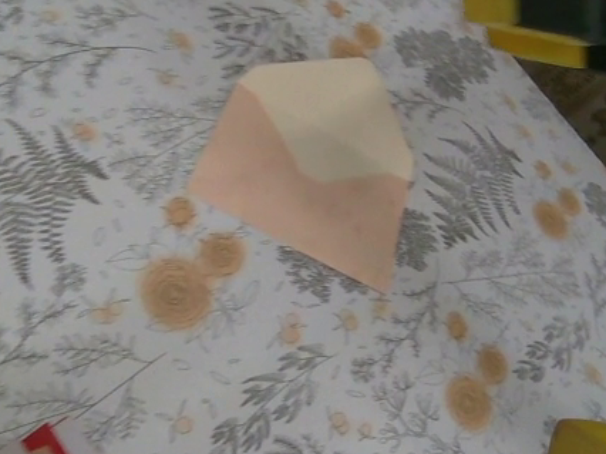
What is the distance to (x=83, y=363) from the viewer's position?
28.9 cm

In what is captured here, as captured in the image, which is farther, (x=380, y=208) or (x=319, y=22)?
(x=319, y=22)

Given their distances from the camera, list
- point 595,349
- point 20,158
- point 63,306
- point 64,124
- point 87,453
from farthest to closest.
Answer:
point 595,349, point 64,124, point 20,158, point 63,306, point 87,453

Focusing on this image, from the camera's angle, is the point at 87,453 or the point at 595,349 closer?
the point at 87,453

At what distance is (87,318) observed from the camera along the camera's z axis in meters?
0.300

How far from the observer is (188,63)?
0.417 metres

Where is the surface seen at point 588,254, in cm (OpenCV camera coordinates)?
(26.2, 2.6, 53.3)

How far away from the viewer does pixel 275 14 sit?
0.484m

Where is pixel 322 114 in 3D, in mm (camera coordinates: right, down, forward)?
(15, -90, 455)

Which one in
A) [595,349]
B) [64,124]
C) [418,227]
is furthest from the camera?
[595,349]

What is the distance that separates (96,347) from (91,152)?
5.02 inches

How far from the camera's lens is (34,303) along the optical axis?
0.291 metres

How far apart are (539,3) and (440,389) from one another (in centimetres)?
24.8

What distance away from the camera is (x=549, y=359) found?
1.478 ft

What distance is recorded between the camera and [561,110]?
0.683 m

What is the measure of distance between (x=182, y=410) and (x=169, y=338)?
4.2 centimetres

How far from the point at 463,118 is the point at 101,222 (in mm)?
357

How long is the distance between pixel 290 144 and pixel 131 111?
0.121 m

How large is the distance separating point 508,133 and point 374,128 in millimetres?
165

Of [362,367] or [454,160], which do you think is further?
[454,160]

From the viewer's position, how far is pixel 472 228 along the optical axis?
47.7 centimetres

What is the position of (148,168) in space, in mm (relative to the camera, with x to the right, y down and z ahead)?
(-102, -38, 361)

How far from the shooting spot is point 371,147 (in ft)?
1.528
